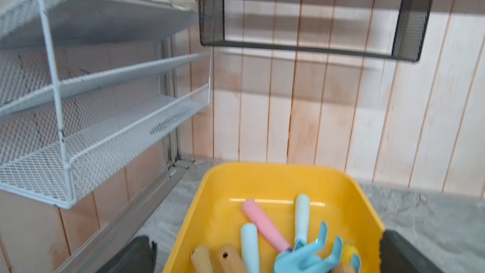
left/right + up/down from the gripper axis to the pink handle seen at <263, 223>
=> 0.3 cm to the left, then 22.3 cm down
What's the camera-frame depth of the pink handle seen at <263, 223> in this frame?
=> 36.3 cm
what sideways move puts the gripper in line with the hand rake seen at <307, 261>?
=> 5.3 cm to the right
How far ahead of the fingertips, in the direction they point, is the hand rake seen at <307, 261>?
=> 12.4 cm
